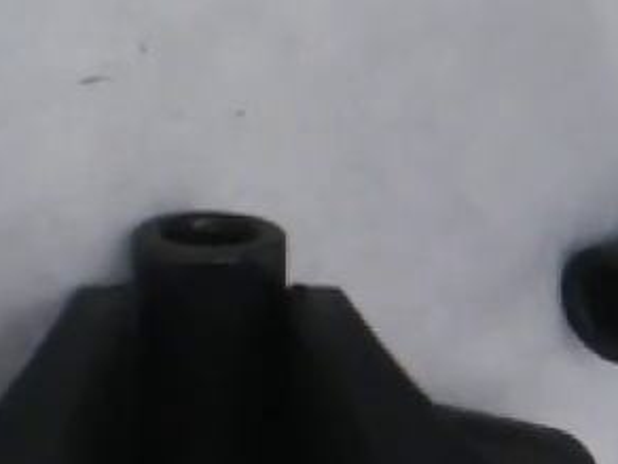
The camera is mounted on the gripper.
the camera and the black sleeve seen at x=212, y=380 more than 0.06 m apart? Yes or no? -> yes
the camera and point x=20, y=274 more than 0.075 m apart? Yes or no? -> yes
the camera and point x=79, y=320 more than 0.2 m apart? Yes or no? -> no
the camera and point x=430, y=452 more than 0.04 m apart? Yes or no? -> yes
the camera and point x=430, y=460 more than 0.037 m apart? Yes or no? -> yes
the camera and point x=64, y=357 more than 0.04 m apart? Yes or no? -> yes
